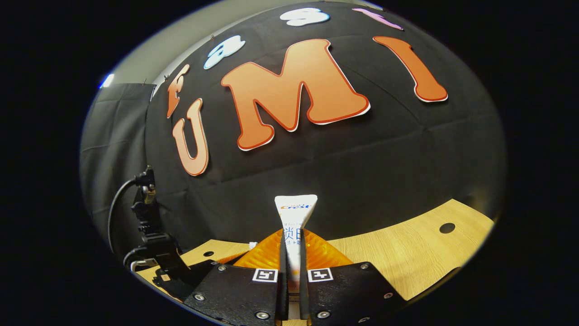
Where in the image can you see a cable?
(111, 215)

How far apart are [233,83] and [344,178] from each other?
44.1 cm

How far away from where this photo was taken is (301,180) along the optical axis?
36.4cm

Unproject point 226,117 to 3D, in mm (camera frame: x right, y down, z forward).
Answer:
(-191, -171, 386)

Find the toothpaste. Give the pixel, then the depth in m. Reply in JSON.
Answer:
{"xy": [294, 226], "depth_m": 0.131}

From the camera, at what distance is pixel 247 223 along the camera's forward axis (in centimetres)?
46.6

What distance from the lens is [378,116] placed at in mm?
269

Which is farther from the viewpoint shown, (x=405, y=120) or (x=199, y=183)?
(x=199, y=183)

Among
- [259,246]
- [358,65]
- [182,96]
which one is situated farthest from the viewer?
[182,96]

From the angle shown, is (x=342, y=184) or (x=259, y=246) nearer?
(x=259, y=246)

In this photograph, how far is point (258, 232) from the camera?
1.513 ft

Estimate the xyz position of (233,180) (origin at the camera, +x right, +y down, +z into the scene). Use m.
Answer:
(-0.179, 0.048, 0.434)

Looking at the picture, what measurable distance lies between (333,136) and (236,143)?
267 millimetres

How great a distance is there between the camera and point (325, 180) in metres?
0.347

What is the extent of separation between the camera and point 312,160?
344 millimetres

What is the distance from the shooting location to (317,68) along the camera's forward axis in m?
0.274

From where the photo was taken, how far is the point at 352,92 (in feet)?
0.886

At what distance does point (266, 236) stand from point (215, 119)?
48.1 cm

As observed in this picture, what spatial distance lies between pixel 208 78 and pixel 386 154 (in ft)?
2.100
